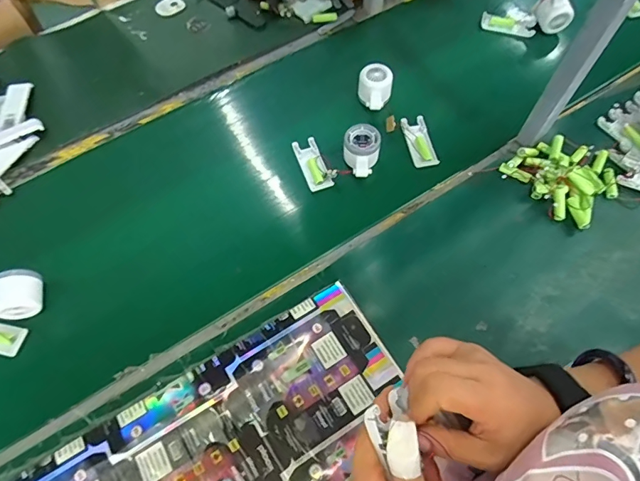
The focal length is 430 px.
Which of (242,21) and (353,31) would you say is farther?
(353,31)

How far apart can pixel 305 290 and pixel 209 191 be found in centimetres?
32.6

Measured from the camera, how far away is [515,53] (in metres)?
0.908

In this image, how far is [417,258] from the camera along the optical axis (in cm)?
64.0

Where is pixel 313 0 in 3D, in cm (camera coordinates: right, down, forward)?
(-1.3, -51.7, 92.1)

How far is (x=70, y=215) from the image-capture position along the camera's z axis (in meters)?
0.779

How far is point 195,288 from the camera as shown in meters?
0.851

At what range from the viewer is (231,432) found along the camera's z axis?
0.543 metres

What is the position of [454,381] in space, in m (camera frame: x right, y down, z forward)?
(0.092, 0.096, 0.293)

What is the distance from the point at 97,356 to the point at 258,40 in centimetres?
70.1

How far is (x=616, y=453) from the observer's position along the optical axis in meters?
0.228

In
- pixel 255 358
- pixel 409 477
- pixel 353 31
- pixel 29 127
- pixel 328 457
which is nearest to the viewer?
pixel 409 477

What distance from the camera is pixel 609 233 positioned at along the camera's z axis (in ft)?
2.109

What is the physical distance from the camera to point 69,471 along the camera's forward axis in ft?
1.706

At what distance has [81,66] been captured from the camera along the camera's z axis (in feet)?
2.776

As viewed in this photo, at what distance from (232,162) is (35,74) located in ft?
1.388

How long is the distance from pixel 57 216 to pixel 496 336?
0.758 meters

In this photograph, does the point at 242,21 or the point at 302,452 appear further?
the point at 242,21

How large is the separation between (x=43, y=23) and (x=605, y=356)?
1.386 meters

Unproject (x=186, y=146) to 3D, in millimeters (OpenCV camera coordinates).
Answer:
(-252, -178, 807)

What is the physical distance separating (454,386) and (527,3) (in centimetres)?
124.9

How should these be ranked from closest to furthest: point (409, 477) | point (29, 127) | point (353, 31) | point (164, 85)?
point (409, 477) < point (29, 127) < point (164, 85) < point (353, 31)
